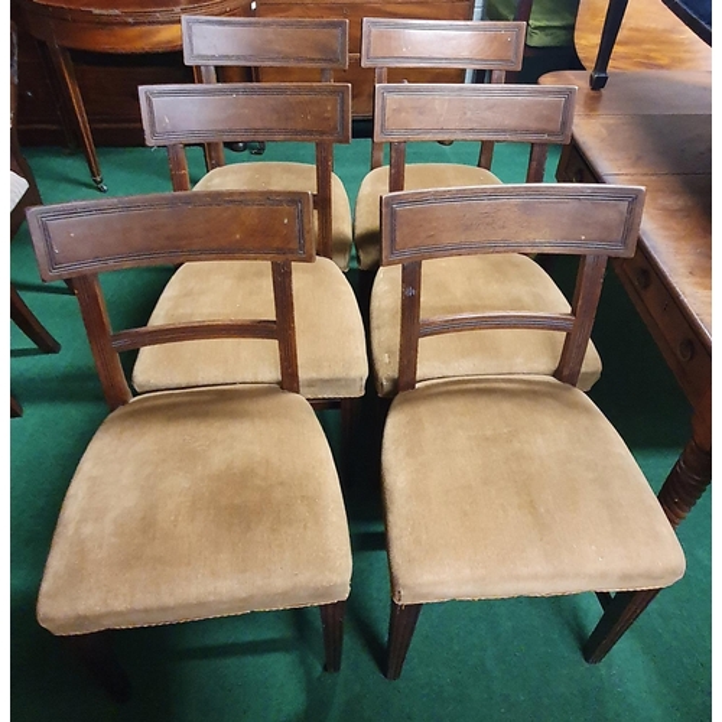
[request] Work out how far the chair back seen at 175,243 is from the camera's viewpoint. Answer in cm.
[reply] Approx. 138.2 cm.
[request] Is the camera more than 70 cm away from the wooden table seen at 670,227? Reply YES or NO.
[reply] YES.
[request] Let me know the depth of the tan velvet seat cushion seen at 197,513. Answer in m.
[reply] Approx. 1.346 m.
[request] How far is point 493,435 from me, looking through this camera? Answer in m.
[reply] Approx. 1.464 m.
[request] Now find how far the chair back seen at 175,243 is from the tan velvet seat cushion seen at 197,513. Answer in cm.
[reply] Approx. 43.6 cm.
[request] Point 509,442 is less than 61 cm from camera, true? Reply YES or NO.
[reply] NO.
